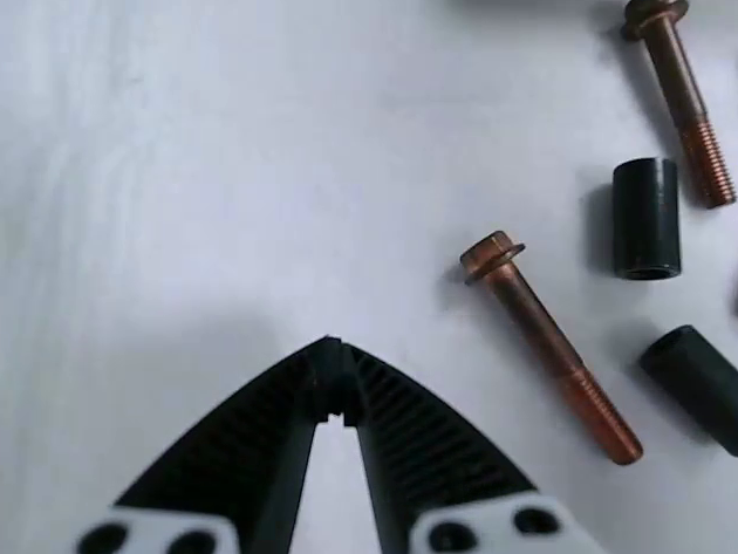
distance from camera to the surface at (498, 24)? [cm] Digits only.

18.9

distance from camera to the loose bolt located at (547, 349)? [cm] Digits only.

15.1

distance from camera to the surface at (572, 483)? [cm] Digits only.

15.0

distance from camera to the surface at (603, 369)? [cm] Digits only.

15.8

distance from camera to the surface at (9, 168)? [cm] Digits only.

18.1

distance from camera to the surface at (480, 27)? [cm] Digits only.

18.9

